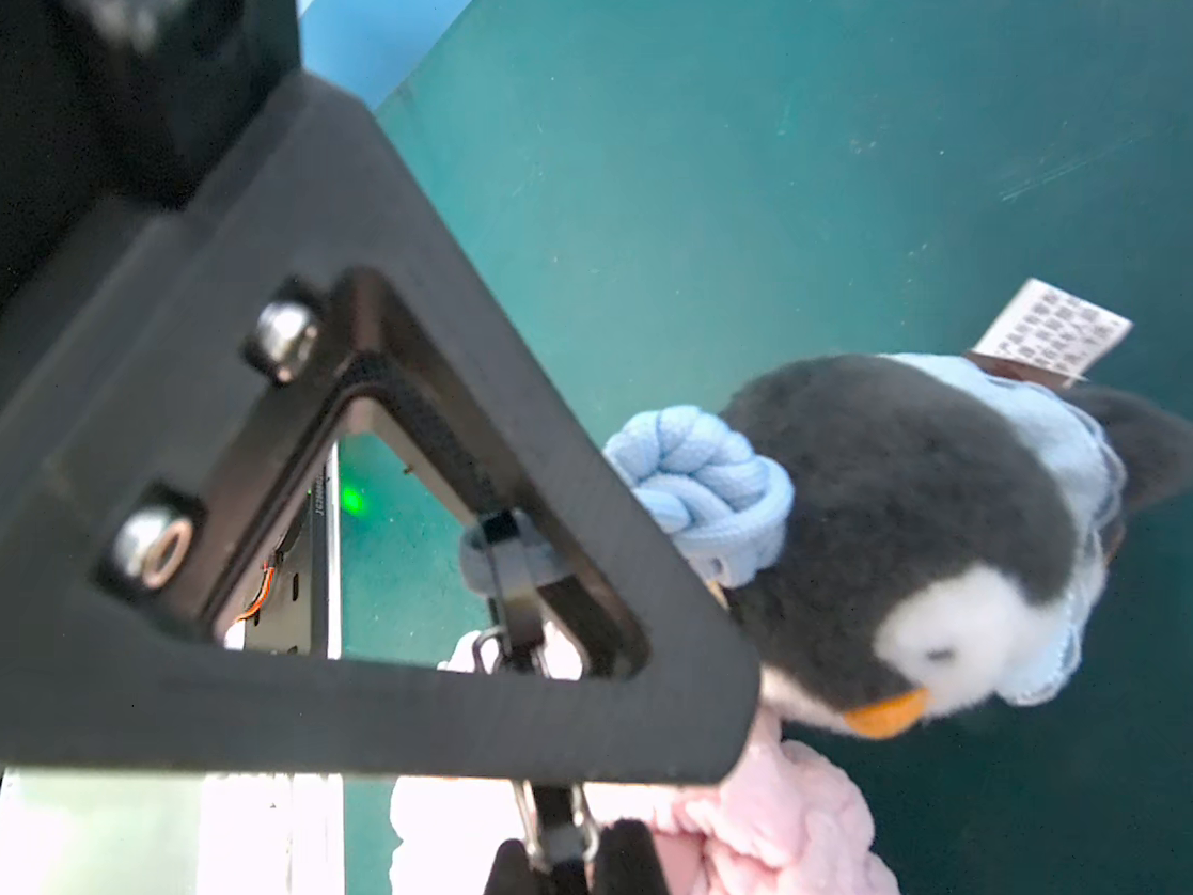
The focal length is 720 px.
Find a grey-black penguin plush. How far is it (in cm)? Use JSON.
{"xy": [971, 483], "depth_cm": 11.9}
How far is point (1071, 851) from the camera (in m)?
0.17
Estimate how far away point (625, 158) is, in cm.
33.2
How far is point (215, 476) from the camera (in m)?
0.06
